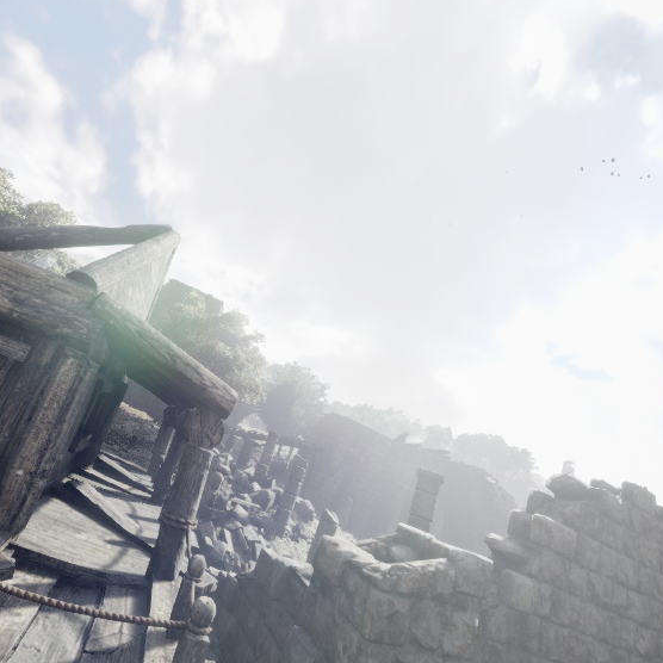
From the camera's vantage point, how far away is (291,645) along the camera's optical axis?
448 cm

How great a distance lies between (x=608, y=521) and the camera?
615 centimetres

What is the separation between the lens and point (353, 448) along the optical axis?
26234 mm

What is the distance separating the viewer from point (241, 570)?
969 centimetres

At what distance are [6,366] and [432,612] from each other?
5.63m

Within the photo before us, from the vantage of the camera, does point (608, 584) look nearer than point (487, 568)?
No

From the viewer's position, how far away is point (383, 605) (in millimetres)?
3792

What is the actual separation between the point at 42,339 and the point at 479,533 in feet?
91.6

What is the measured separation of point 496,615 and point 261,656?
3414 mm

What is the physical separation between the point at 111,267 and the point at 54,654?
4723 mm

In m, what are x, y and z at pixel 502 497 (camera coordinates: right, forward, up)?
(11.18, 25.74, -10.97)

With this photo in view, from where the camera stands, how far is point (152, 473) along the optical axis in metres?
12.6

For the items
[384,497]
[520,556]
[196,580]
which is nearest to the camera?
[196,580]

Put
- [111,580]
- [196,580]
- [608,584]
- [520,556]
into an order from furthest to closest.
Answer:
[608,584]
[520,556]
[111,580]
[196,580]

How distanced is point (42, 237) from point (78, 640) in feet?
23.8

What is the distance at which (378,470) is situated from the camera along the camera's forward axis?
2695 centimetres

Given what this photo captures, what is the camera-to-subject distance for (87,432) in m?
8.15

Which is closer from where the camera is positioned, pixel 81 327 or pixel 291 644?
pixel 291 644

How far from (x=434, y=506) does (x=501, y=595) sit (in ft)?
10.3

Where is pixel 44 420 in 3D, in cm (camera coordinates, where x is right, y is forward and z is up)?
(-351, 451, -109)

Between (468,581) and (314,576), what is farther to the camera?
(314,576)

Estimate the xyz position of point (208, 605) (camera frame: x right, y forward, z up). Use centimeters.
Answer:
(-100, 303, -220)

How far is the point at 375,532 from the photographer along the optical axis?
26066mm
